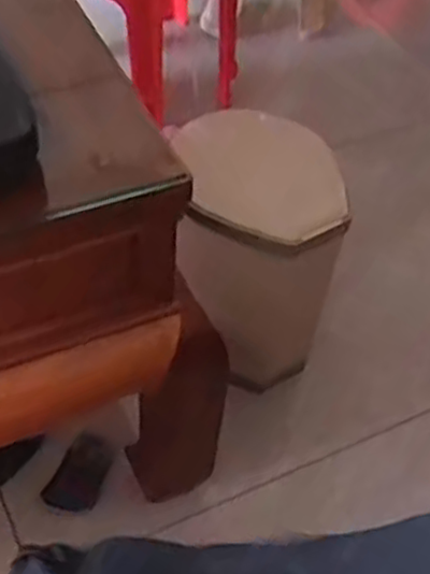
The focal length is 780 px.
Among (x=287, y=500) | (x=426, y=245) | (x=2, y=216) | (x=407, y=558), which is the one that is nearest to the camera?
(x=407, y=558)

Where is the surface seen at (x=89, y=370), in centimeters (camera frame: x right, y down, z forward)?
(-12.7, 8.5, 78.6)

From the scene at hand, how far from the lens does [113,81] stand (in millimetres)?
753

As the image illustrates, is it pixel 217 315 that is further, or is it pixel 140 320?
pixel 217 315

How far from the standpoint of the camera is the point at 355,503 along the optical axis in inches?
43.47

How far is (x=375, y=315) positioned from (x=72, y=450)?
1.689 feet

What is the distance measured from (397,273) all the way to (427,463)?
1.266 ft

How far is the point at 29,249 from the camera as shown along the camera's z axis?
70.7 centimetres

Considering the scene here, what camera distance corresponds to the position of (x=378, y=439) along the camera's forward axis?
1.145m

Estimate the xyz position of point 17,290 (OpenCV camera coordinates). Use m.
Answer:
(-0.182, 0.004, 0.722)

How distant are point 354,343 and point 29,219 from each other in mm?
658

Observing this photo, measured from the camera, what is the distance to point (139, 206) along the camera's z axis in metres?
0.694

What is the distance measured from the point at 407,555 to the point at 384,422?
753 millimetres

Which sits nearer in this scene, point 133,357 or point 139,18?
point 133,357

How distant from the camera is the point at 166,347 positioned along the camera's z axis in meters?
0.803

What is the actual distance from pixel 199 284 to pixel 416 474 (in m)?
0.427

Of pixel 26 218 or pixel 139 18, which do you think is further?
pixel 139 18

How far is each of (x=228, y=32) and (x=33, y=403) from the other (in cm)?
116.7

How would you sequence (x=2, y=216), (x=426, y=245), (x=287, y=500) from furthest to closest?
1. (x=426, y=245)
2. (x=287, y=500)
3. (x=2, y=216)

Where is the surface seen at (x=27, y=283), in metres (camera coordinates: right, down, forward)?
(-0.174, -0.003, 0.724)

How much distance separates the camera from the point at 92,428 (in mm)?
1109

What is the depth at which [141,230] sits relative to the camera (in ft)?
2.333

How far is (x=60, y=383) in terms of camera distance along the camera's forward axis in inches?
30.82
